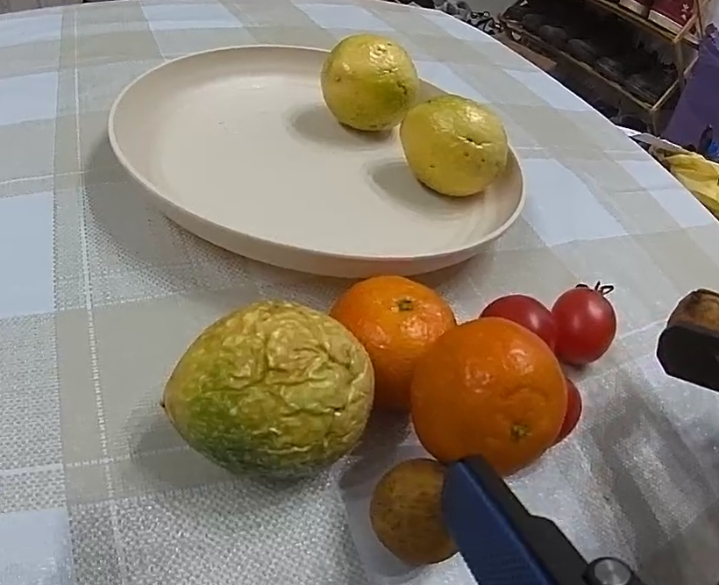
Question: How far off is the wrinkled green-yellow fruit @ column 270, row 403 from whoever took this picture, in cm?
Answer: 11.6 cm

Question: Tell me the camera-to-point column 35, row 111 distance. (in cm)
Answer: 25.6 cm

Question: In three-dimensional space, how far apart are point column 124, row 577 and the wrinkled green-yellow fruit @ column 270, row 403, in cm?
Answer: 6.0 cm

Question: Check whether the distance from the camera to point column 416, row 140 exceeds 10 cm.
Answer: Yes

